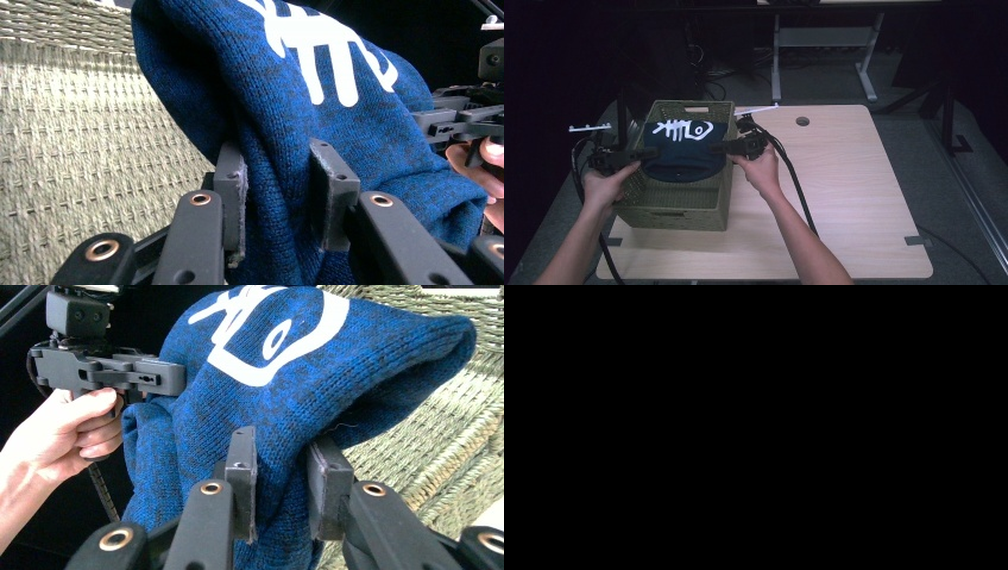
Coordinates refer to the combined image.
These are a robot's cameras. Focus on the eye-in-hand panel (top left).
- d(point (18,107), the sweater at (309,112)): 28.0 cm
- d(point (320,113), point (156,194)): 20.2 cm
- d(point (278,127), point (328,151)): 2.1 cm
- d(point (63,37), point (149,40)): 27.7 cm
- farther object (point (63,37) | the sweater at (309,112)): Point (63,37)
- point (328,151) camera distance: 9.0 cm
